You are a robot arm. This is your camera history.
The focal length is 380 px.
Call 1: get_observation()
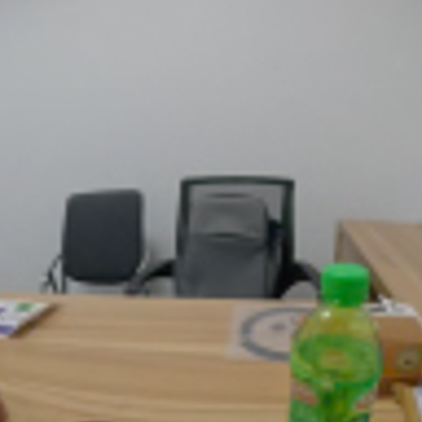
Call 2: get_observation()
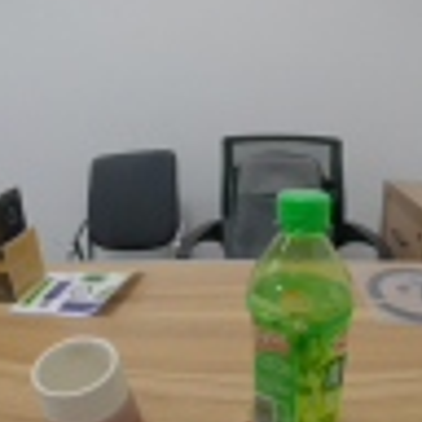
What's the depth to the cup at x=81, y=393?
Its depth is about 0.23 m.
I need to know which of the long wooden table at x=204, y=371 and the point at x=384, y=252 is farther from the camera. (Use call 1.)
The point at x=384, y=252 is the more distant one.
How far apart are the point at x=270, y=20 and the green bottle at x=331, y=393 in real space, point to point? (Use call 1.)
My estimate is 1.68 m.
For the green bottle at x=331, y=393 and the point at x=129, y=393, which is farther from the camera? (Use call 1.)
The point at x=129, y=393.
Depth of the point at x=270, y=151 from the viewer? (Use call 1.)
It's about 1.64 m away.
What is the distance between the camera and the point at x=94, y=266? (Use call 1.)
It's roughly 1.53 m from the lens.
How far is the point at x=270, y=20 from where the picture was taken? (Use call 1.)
It's roughly 1.56 m from the lens.
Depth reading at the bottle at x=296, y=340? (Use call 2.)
It's 0.20 m away.
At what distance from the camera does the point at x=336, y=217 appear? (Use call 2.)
It's 1.26 m away.
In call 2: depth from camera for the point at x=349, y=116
1.54 m.
